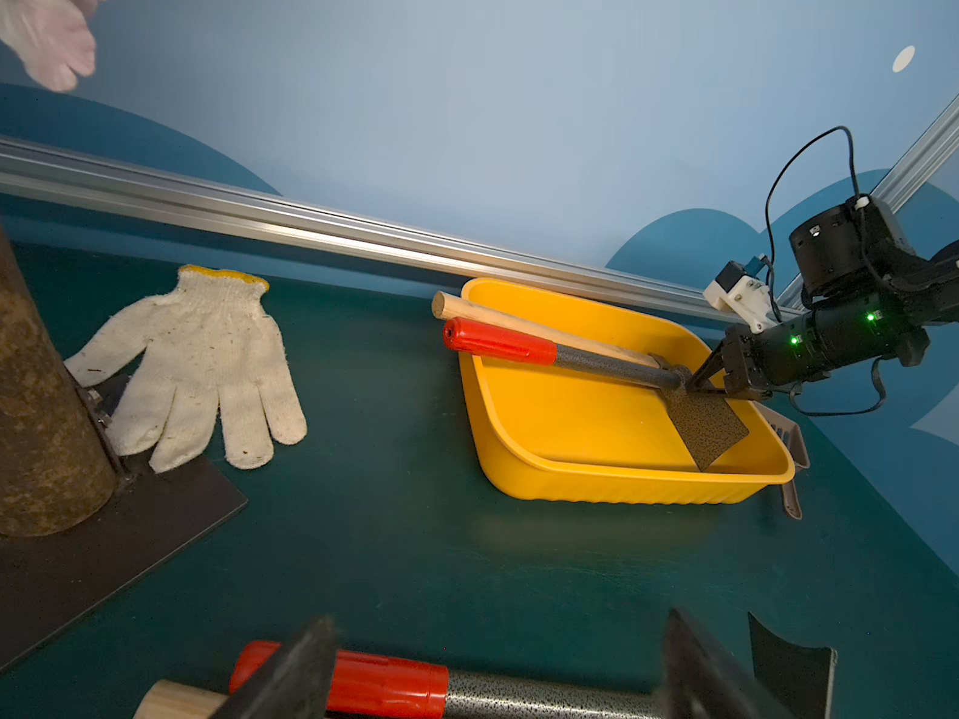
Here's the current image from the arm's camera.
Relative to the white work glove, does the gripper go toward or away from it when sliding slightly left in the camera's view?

toward

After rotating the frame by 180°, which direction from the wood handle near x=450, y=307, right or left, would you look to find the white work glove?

right

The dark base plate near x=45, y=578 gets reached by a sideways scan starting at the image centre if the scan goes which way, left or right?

left

